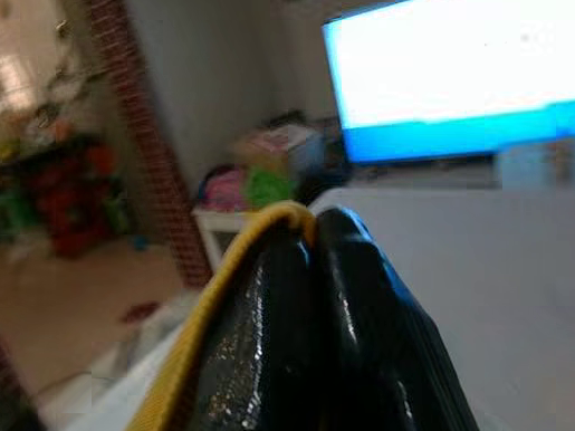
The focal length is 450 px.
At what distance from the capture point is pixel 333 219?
85 mm

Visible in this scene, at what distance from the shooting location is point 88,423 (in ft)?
1.352

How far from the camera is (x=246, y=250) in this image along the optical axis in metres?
0.078

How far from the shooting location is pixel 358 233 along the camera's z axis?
0.082 metres

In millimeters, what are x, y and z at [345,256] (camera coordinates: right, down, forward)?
(9, 7, 73)

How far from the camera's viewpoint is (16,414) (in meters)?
0.916

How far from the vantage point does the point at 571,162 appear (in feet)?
3.824

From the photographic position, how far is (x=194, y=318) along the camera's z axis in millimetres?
70

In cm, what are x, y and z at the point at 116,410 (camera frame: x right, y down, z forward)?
(-16.1, 18.3, 42.0)

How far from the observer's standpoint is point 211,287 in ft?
0.242

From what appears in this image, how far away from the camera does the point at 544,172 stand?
1.202 meters
